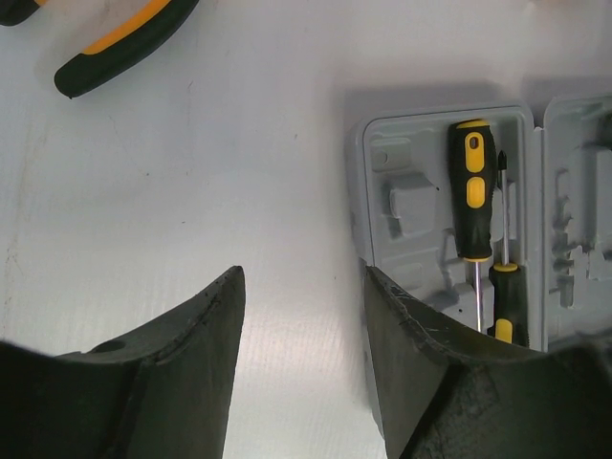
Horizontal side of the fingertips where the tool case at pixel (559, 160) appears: right
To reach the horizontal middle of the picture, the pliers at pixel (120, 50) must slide right.
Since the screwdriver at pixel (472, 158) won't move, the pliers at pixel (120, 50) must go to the right in the image to meet it.
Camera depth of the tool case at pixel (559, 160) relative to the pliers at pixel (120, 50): farther.
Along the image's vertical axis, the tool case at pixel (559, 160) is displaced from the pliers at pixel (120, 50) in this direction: down.
